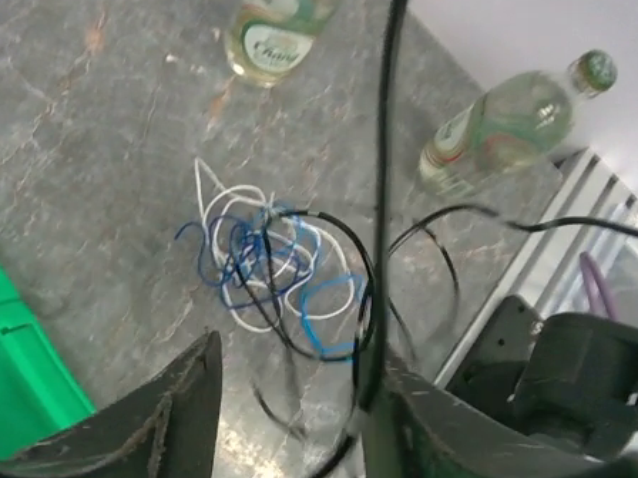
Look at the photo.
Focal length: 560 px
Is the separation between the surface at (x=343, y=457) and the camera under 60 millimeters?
no
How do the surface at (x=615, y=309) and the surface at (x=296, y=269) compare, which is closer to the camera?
the surface at (x=296, y=269)
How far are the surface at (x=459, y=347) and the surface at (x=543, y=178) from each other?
210 millimeters
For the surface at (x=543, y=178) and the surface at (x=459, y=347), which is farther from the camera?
the surface at (x=543, y=178)
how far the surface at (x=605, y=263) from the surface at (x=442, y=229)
195 millimeters
